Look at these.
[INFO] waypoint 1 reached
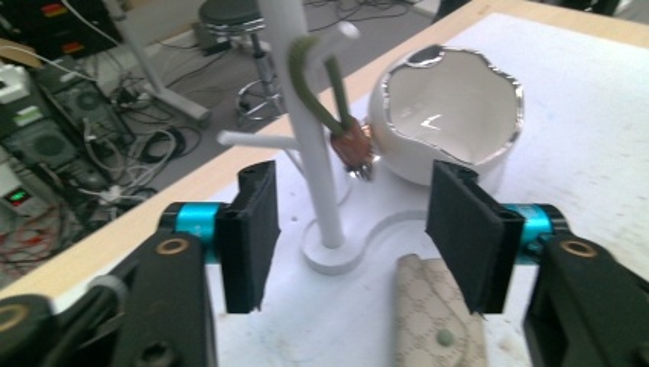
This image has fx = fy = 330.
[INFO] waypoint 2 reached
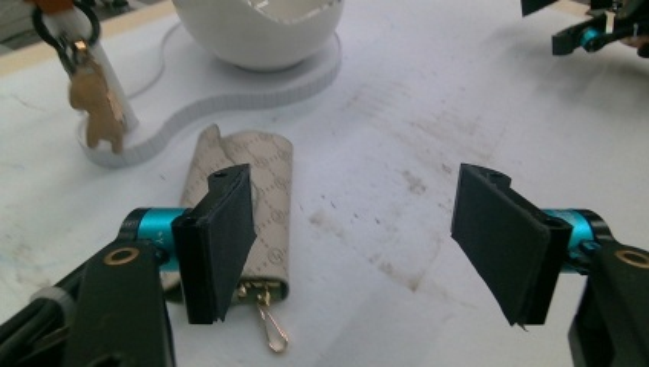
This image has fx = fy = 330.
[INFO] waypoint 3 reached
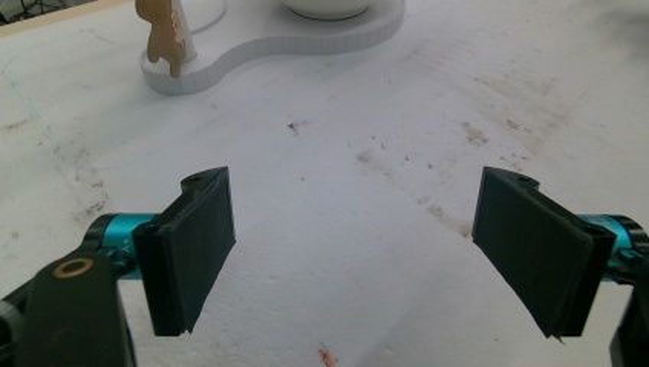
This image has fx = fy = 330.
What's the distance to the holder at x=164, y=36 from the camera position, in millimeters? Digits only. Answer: 191
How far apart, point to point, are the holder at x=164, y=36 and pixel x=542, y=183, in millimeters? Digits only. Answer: 233
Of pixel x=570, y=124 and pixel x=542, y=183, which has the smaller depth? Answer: pixel x=542, y=183
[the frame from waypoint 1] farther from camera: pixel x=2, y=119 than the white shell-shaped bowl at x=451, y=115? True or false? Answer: True.
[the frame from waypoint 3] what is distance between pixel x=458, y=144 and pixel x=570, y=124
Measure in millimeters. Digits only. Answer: 85
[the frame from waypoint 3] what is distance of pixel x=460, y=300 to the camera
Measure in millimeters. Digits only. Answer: 145
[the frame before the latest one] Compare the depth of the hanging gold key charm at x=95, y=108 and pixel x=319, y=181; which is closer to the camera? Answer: hanging gold key charm at x=95, y=108
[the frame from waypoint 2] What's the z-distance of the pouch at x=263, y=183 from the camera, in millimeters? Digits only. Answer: 192
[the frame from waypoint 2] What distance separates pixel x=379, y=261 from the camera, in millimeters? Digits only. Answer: 193
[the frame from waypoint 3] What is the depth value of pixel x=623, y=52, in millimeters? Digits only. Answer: 283
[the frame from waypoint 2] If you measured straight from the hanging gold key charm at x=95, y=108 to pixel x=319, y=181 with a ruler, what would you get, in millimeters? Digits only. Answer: 136
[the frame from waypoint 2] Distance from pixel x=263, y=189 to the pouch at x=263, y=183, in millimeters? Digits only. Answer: 4
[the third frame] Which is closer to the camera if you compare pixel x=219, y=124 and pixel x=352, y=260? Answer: pixel x=352, y=260
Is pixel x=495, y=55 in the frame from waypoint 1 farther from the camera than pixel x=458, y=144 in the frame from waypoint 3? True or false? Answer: True.
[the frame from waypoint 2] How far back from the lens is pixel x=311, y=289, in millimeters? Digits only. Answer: 180
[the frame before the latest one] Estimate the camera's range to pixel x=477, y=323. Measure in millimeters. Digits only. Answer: 174
